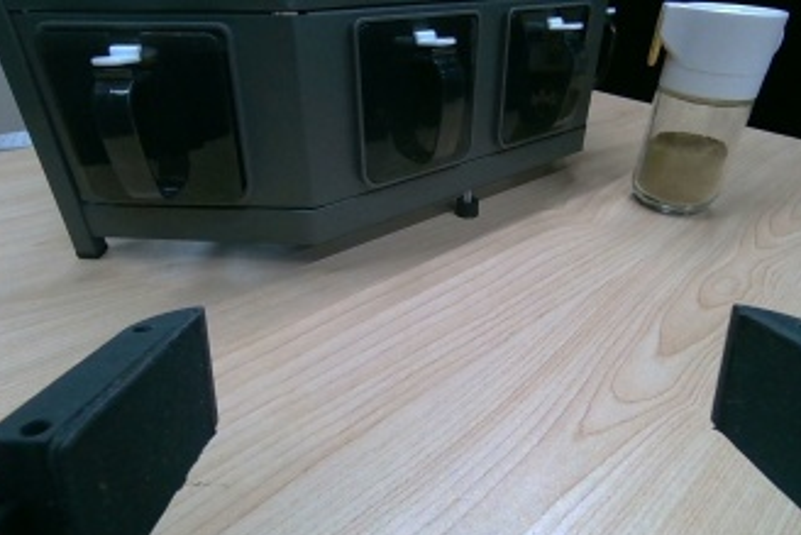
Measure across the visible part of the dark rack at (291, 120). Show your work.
Physical span ≈ 35.7 cm
Edges: (28, 129), (584, 129)
Span in pixels = 584 - 28 = 556 px
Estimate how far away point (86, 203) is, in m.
0.28
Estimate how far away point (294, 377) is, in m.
0.23
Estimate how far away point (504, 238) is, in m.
0.35
